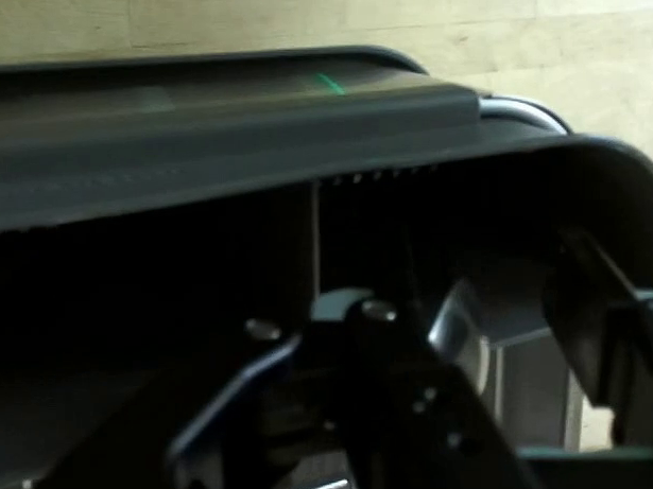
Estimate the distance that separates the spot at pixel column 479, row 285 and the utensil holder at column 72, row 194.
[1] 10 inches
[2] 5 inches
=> [2] 5 inches
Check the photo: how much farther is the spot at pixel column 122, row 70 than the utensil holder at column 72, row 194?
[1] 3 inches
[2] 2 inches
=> [1] 3 inches
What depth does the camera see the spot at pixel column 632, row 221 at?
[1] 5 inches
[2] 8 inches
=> [2] 8 inches
